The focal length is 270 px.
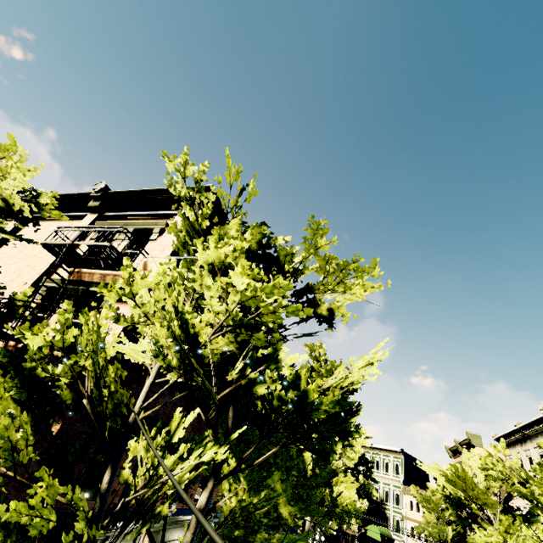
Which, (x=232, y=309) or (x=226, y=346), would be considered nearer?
(x=232, y=309)

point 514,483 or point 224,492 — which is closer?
point 224,492

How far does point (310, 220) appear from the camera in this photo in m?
5.05

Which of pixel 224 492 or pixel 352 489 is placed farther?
pixel 352 489

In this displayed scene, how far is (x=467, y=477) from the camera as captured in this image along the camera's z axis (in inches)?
704

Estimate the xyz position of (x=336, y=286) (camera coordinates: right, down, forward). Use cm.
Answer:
(138, 32, 578)

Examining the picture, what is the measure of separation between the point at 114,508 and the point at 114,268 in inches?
260

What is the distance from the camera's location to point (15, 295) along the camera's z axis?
7.83 metres

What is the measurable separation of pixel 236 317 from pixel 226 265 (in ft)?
3.62

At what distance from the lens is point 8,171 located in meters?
5.68

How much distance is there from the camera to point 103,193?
12195 millimetres

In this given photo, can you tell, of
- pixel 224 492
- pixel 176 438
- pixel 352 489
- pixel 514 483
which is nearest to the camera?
pixel 176 438

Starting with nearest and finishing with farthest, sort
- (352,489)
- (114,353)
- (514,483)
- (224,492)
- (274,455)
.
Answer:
1. (114,353)
2. (224,492)
3. (274,455)
4. (514,483)
5. (352,489)

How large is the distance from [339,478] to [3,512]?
865 inches

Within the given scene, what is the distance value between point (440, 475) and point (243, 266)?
82.2 ft

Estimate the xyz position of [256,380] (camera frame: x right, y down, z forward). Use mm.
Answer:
(-248, 1820, 4531)

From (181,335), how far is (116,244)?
7.47m

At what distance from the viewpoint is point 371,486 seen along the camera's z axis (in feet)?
142

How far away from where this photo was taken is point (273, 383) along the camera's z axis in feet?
14.3

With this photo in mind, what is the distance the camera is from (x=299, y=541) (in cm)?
497

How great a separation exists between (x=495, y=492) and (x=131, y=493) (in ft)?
75.8

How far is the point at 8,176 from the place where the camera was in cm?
574

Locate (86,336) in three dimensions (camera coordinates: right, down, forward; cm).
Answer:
(-323, 113, 473)
